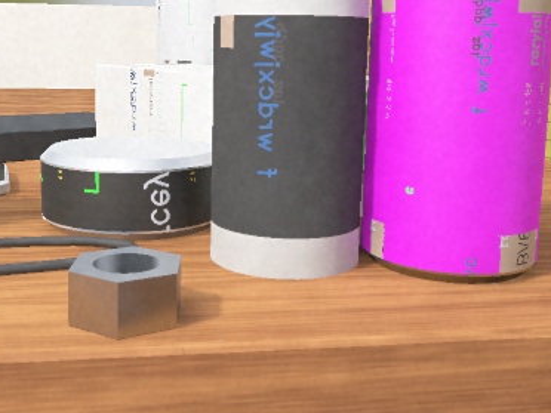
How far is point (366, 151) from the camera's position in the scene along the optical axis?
0.29m

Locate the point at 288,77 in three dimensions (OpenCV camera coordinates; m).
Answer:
(0.004, -0.045, 0.251)

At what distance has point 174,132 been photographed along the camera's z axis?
15.52 inches

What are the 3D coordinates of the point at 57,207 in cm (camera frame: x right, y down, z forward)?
(-9.4, 0.1, 31.1)

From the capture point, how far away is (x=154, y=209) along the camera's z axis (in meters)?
0.30

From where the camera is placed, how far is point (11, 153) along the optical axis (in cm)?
48.8

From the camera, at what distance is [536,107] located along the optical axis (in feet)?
0.86

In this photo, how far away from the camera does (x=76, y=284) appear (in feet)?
0.70

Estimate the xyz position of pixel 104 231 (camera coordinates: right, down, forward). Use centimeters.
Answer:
(-7.2, 1.0, 30.3)

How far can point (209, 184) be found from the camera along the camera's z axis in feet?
1.06

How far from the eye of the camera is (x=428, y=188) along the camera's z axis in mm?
262

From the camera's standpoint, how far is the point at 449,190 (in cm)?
26.0
